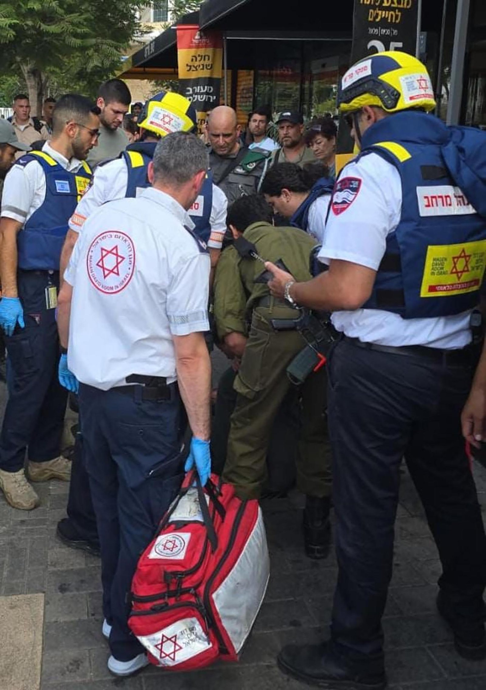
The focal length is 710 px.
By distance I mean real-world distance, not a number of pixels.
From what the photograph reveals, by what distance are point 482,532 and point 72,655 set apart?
1.63 meters

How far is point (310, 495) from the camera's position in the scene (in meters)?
3.54

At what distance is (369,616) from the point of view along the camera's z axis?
250 cm

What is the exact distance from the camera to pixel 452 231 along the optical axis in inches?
88.4

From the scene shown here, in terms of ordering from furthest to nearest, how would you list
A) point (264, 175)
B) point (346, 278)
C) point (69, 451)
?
1. point (264, 175)
2. point (69, 451)
3. point (346, 278)

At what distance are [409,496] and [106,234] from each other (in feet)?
8.30

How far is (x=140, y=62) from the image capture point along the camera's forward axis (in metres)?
13.3

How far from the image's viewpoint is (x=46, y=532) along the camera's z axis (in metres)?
3.64

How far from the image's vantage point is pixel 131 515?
2510 millimetres

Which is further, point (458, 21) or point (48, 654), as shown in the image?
point (458, 21)

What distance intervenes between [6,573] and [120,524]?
106 cm

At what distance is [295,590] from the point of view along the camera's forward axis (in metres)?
3.18

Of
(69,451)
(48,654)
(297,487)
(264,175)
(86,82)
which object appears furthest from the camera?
(86,82)

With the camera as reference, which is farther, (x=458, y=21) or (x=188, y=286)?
(x=458, y=21)

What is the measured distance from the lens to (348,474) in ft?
7.98

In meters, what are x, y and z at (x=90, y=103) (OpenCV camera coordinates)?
(-0.84, -1.32, 3.90)

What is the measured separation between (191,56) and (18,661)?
7530mm

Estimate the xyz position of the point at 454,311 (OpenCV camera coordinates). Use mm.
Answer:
(696, -112, 2348)

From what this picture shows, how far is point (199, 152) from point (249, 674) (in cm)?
191

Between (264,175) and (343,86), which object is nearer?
(343,86)

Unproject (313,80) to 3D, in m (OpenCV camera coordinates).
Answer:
(1.05, -3.92, 10.59)

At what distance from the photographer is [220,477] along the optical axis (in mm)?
3316

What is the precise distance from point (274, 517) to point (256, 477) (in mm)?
390
